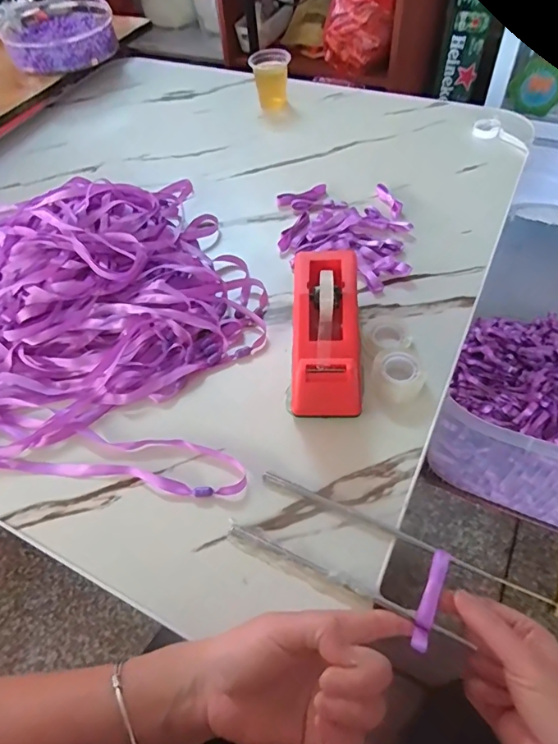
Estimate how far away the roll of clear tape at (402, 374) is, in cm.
41.7
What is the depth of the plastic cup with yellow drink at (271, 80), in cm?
73.0
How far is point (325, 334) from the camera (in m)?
0.39
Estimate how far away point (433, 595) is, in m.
0.31
